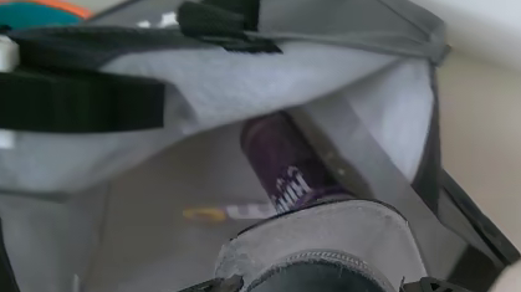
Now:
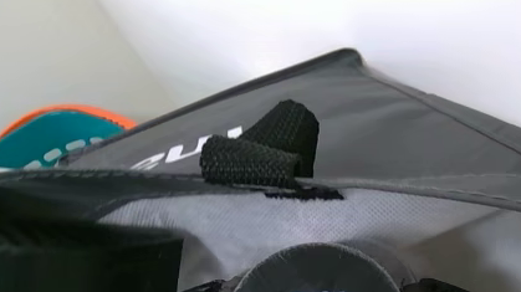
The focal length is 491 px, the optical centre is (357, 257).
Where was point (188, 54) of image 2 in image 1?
out of view
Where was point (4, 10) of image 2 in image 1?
out of view
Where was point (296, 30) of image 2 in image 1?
out of view
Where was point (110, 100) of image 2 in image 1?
out of view
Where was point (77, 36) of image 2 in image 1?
out of view
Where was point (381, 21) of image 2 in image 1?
out of view
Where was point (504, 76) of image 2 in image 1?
out of view
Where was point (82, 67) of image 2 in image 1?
out of view
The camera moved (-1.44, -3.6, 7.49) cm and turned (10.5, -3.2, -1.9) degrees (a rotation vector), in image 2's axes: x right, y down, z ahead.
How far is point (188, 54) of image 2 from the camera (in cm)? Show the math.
Same point in image 1: out of view, so can't triangulate
Depth by eye ~ 65.8 cm
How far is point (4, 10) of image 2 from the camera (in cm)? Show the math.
Same point in image 1: out of view, so can't triangulate
Depth by eye ~ 62.5 cm
